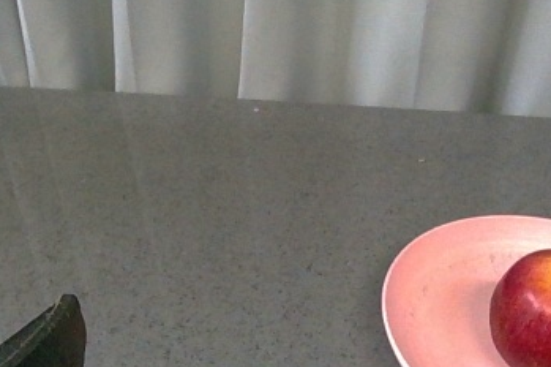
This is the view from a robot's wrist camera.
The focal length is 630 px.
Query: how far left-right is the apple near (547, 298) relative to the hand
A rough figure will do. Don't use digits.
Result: Right six inches
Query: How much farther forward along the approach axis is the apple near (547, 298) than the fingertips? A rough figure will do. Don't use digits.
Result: Eight inches
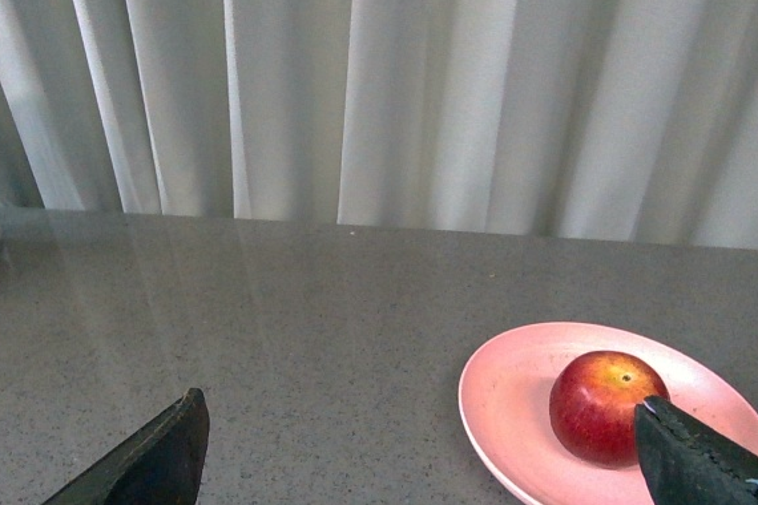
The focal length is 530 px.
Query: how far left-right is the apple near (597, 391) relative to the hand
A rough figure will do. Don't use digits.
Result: Right six inches
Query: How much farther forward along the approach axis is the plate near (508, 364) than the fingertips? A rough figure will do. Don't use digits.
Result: Twelve inches
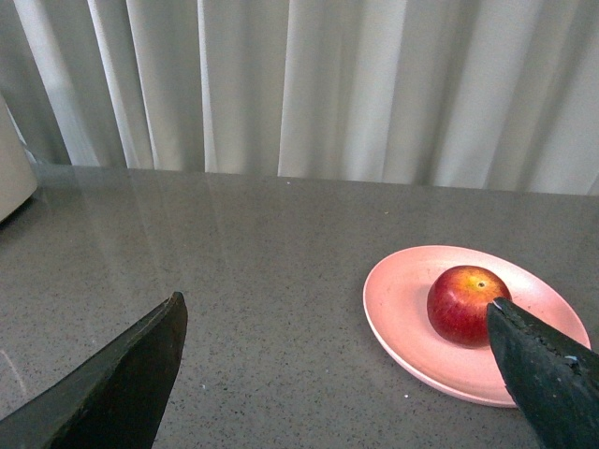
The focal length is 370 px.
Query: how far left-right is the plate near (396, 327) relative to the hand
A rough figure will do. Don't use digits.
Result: Right four inches
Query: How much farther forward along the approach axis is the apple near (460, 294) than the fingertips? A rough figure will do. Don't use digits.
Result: Eight inches
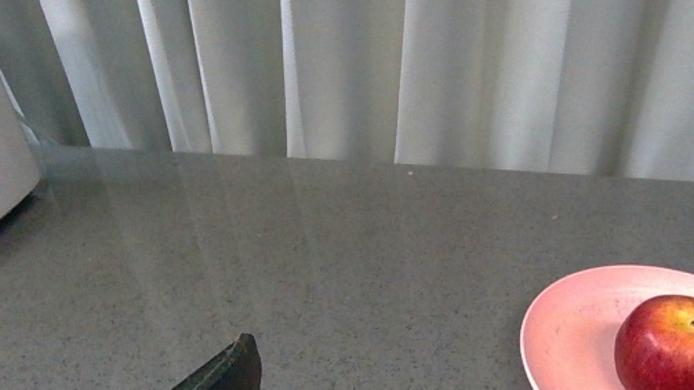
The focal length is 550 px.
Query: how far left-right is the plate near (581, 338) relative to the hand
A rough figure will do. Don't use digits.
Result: Right five inches
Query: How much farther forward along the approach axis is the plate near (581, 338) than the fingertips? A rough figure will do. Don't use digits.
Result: Eleven inches
